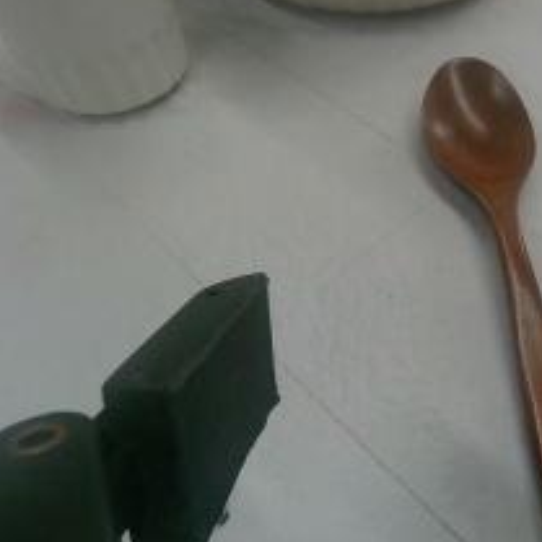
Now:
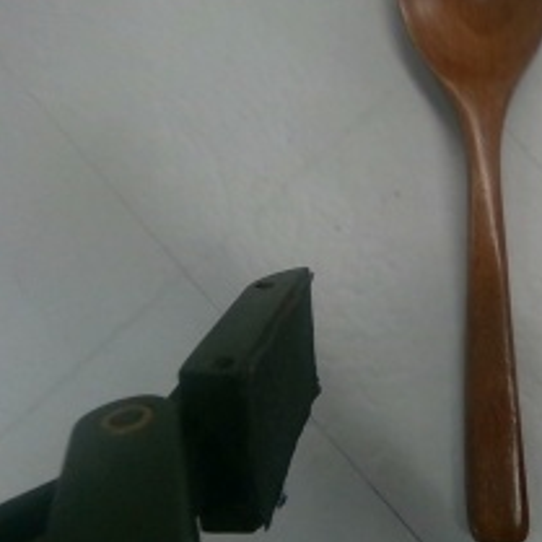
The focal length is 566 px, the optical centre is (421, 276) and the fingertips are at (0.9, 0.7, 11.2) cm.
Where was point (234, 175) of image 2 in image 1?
[301, 264]
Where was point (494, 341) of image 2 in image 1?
out of view
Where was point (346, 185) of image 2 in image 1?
[395, 266]
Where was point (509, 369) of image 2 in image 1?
out of view
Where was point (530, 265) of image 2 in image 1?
out of view
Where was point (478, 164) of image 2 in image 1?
[500, 233]
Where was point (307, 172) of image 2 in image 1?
[361, 259]
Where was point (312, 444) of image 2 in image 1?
[378, 485]
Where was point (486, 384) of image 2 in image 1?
out of view
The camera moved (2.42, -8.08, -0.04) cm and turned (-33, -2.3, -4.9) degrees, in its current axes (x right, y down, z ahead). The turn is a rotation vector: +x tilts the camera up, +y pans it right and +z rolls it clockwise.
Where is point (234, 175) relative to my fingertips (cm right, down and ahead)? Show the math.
Match in image 1: (301, 264)
Lens distortion: small
Corrected for the turn = (301, 264) rotated by (33, 2.3, 4.9) degrees = (320, -119)
Shift in y = -119 - 175 = -294 px
Pixels from centre = -119 - 276 = -395 px
Depth = (focal length * move down - pixels from centre * move ahead) / shift = (566 * (-8.08) - (-395) * (-0.04)) / (-294) = (-4573.28 - 15.8) / (-294) = -4589.08 / (-294) = 15.6 cm
Right of the camera = (x - centre x) * depth / focal length = (234 - 421) * 15.6 / 566 = -5.2 cm
Down from the camera = (y - centre y) * depth / focal length = (175 - 276) * 15.6 / 566 = -2.8 cm
From the fingertips = (right, down, depth) - fingertips = (-5.2, -2.8, 15.6) - (0.9, 0.7, 11.2) = (-6.1, -3.5, 4.4) cm
Is that point where the fingertips would close? no
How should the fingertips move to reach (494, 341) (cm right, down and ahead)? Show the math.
Match in image 1: out of view, so can't triangulate
Estimated depth ~ 15.0 cm
Right of the camera = (x - centre x) * depth / focal length = (494 - 421) * 15.0 / 566 = 1.9 cm
Down from the camera = (y - centre y) * depth / focal length = (341 - 276) * 15.0 / 566 = 1.7 cm
From the fingertips = (right, down, depth) - fingertips = (1.9, 1.7, 15.0) - (0.9, 0.7, 11.2) = (1.0, 1.0, 3.8) cm
Is that point where the fingertips would close? no
